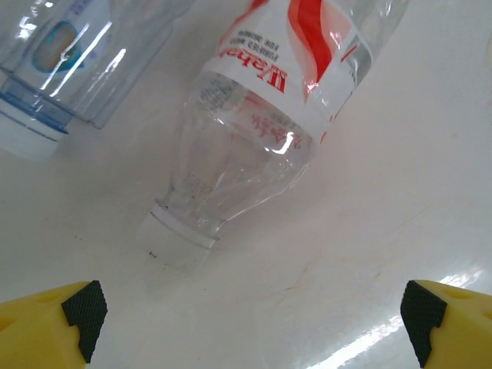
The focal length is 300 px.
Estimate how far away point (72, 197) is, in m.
0.163
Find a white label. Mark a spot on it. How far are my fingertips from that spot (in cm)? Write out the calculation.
Where the fingertips would meet: at (251, 296), depth ~ 9.4 cm
White label: at (290, 51), depth ~ 10.9 cm
Forward = object depth - fingertip depth = 10.9 - 9.4 = 1.5 cm
Right of the fingertips ~ 1.5 cm
Down from the fingertips ~ -8.3 cm
Distance = sqrt(forward**2 + right**2 + down**2) = sqrt(1.5**2 + 1.5**2 + (-8.3)**2) = 8.6 cm
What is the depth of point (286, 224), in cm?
17.0
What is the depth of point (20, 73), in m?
0.120
